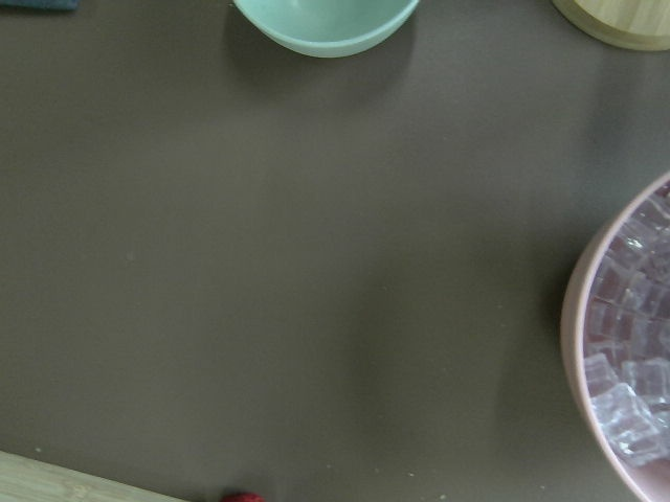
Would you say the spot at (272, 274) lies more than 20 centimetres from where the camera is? Yes
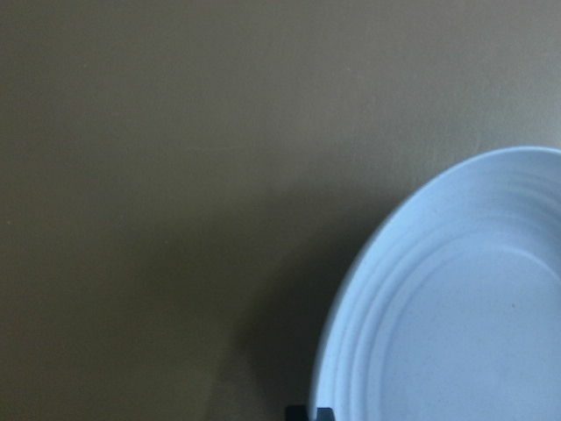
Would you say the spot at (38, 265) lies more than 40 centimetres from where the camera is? No
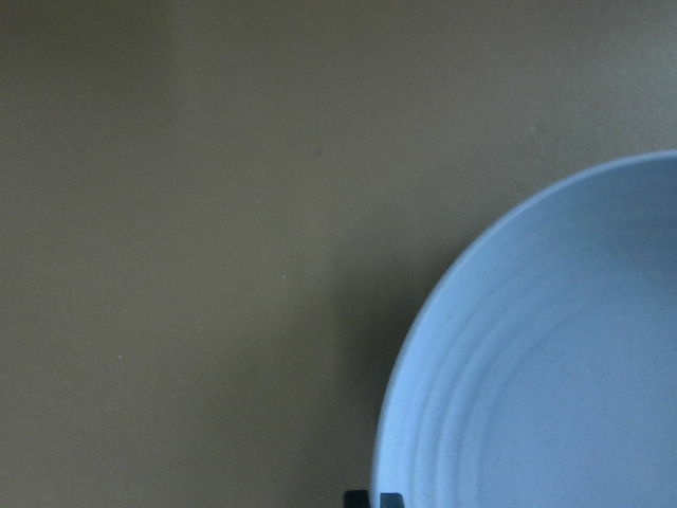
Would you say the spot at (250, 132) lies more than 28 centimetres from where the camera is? No
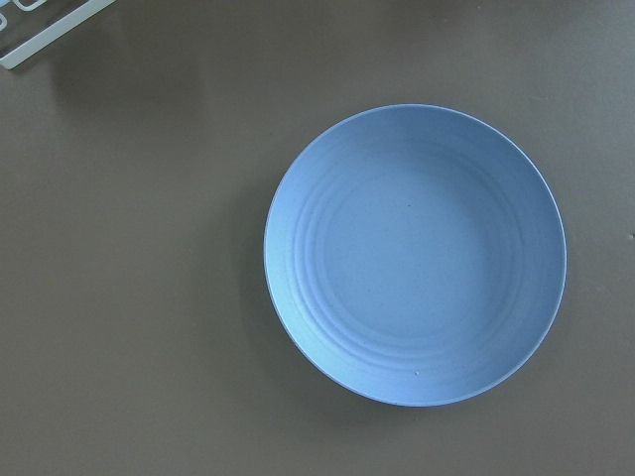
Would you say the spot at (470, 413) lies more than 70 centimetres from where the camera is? No
